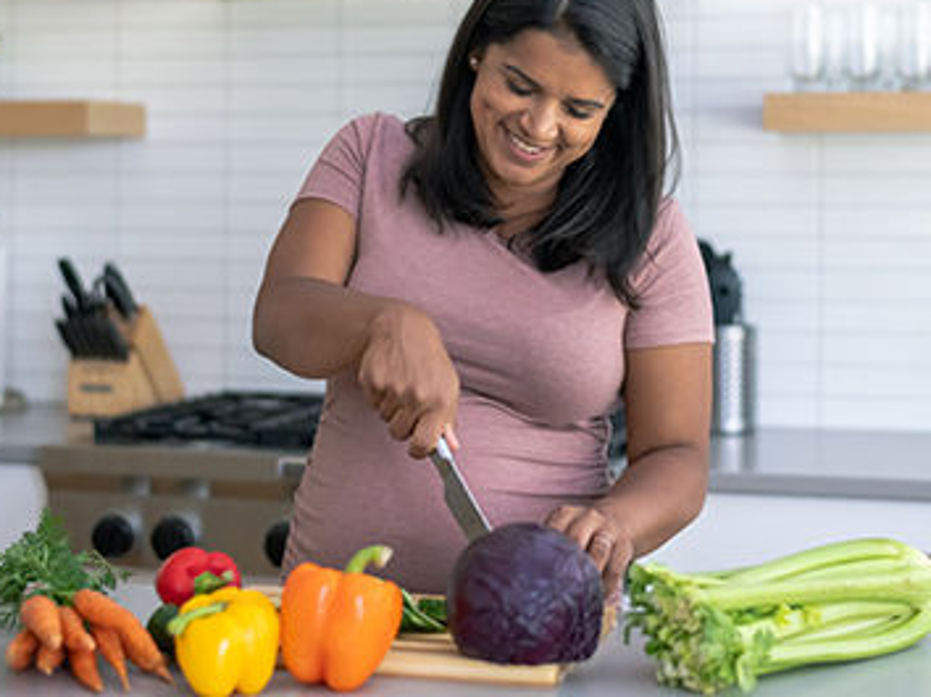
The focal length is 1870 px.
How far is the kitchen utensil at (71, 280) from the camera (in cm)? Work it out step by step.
Opposite edges: (63, 256), (83, 309)
True span ≈ 10.4 cm
Apparent span = √((83 - 63)² + (309 - 256)²) = 57 px
Depth = focal length · true span / apparent span = 1870 · 10.4 / 57 = 341.2 cm
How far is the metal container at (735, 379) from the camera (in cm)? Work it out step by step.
Opposite edges: (737, 322), (735, 437)
True span ≈ 19.9 cm
Apparent span = √((737 - 735)² + (437 - 322)²) = 115 px
Depth = focal length · true span / apparent span = 1870 · 19.9 / 115 = 323.6 cm
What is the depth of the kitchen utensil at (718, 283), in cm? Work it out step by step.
Opposite edges: (706, 239), (723, 327)
True span ≈ 15.5 cm
Apparent span = √((723 - 706)² + (327 - 239)²) = 90 px
Depth = focal length · true span / apparent span = 1870 · 15.5 / 90 = 322.1 cm
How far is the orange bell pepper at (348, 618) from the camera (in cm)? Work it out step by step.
Opposite edges: (356, 553), (356, 690)
True span ≈ 10.5 cm
Apparent span = 690 - 553 = 137 px
Depth = focal length · true span / apparent span = 1870 · 10.5 / 137 = 143.3 cm
